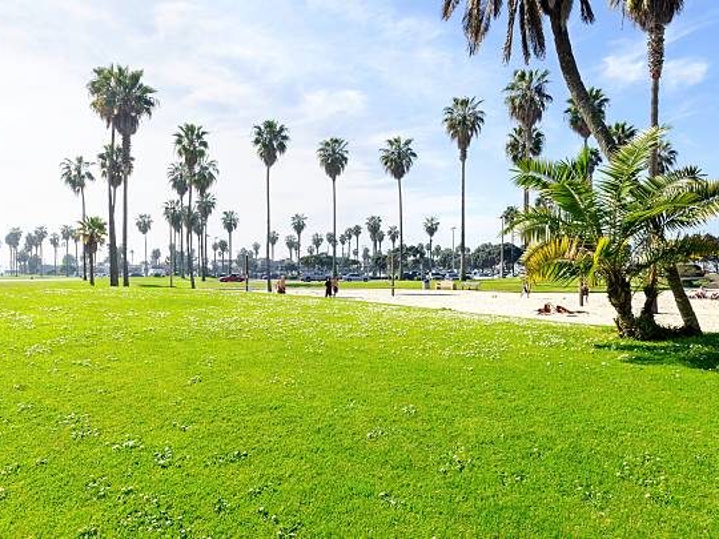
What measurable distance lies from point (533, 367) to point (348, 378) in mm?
4587

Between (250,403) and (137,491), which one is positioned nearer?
(137,491)

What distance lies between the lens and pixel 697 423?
8.53 m

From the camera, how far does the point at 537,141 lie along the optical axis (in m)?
77.3

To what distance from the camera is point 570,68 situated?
17.3 metres

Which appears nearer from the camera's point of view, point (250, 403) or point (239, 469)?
point (239, 469)

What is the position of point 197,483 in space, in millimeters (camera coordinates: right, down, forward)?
(-2250, 2982, 6799)

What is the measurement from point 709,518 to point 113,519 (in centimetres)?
724

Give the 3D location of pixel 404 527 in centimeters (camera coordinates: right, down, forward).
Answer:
(53, 310, 591)

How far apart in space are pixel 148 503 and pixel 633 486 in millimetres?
6455

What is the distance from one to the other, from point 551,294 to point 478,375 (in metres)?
38.7

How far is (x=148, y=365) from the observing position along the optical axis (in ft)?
40.7

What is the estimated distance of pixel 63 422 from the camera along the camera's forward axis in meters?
8.66

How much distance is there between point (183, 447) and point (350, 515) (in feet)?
10.6

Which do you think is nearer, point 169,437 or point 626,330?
point 169,437

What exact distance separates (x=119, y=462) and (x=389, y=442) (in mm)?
4152

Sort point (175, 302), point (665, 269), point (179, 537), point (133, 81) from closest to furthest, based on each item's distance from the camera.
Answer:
point (179, 537) → point (665, 269) → point (175, 302) → point (133, 81)

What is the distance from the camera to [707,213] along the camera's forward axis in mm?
13887

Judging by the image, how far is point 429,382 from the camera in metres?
11.0

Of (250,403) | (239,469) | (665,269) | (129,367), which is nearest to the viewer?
(239,469)

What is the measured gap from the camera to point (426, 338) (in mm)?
16270

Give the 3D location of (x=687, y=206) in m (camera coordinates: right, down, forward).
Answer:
(9.03, -1.72, 13.77)

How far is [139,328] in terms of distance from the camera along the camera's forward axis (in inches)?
694
